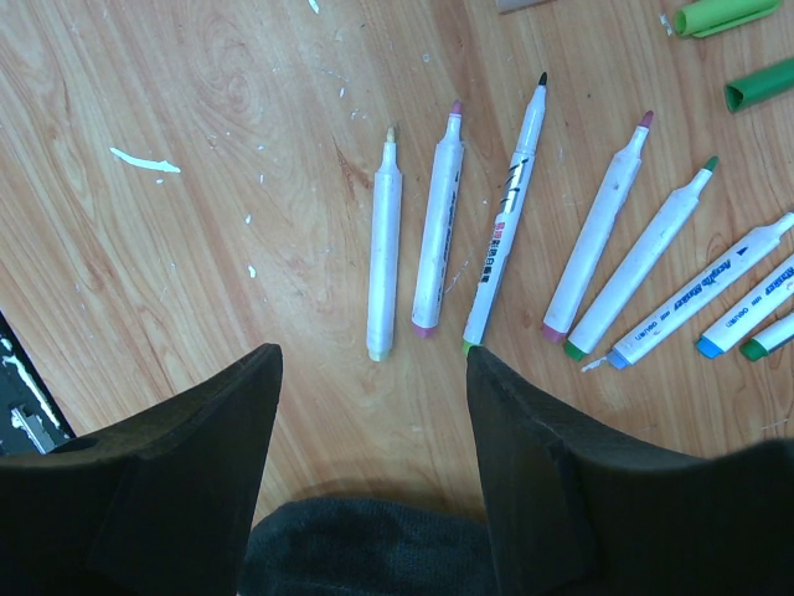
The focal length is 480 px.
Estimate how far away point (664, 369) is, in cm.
25.2
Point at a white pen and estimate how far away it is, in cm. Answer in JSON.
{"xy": [387, 193], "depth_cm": 22.1}
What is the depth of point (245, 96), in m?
0.219
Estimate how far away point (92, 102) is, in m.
0.222
